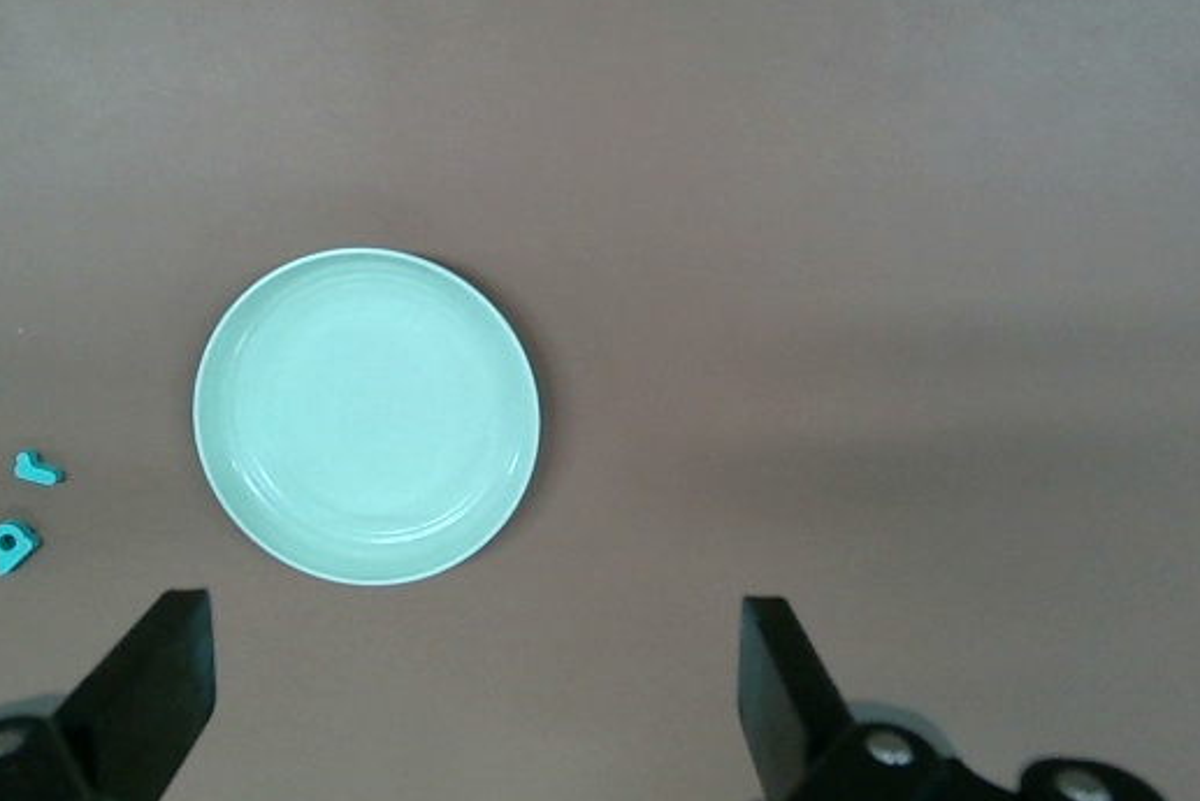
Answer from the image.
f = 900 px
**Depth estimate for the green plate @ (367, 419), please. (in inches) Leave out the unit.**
21.0

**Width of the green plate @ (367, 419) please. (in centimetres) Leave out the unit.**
19.9

